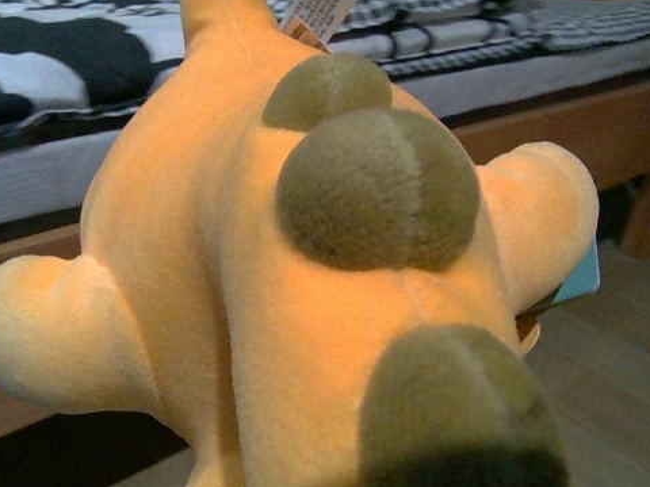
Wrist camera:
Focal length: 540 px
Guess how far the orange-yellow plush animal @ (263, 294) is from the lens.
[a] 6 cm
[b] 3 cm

[a] 6 cm

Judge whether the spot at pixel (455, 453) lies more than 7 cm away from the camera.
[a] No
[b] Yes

[a] No

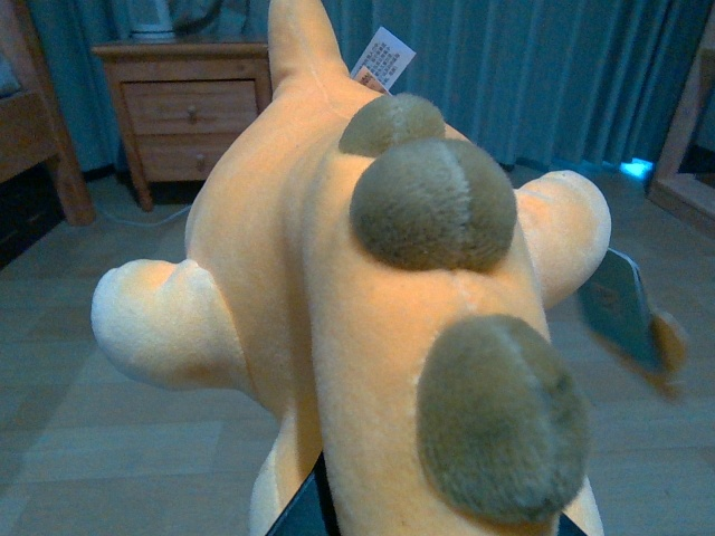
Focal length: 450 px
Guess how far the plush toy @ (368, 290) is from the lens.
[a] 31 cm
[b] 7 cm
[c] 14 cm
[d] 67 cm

[b] 7 cm

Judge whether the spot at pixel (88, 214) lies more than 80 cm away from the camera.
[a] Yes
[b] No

[a] Yes

